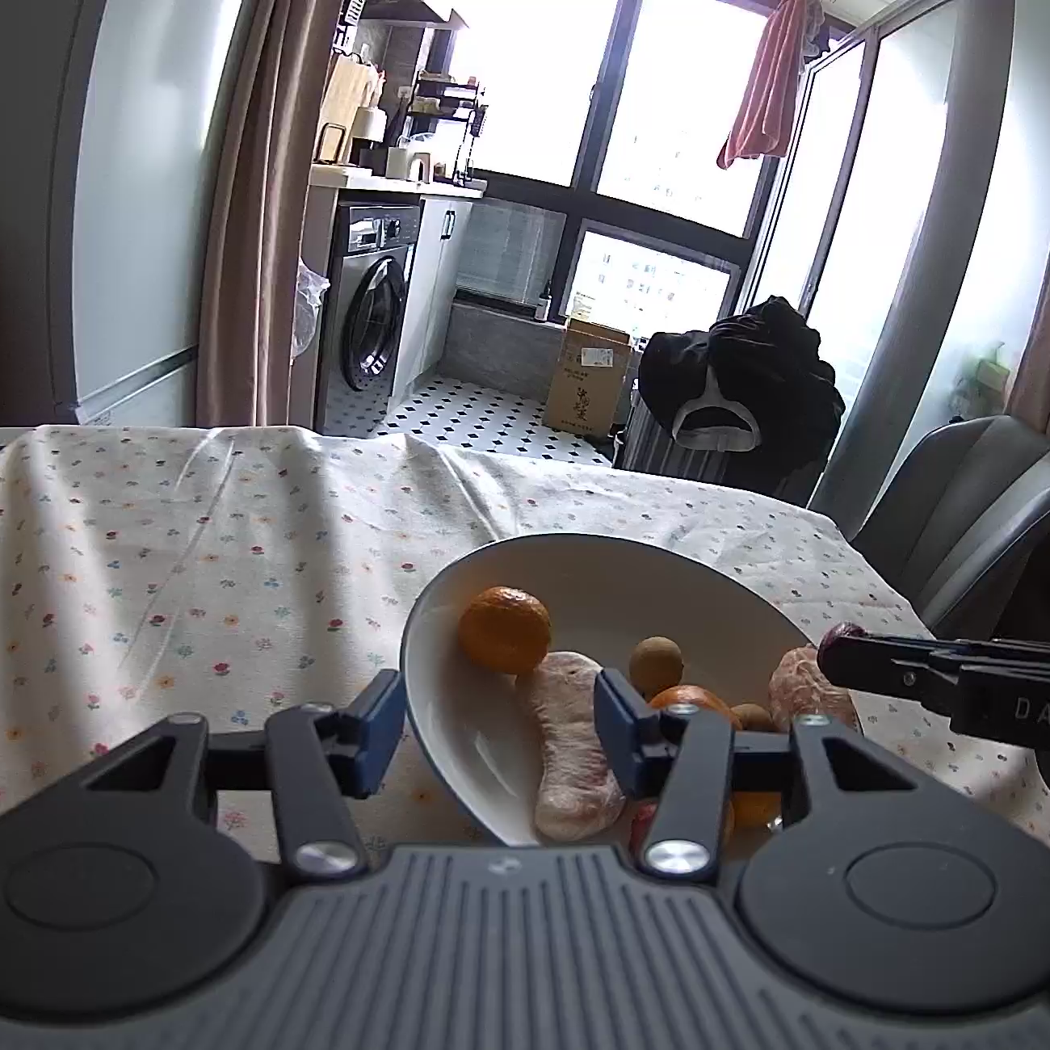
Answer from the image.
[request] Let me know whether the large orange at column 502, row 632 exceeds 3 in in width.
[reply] No
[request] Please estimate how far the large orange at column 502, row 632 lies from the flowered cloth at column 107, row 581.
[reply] 7.9 in
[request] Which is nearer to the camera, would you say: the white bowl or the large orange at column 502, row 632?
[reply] The large orange
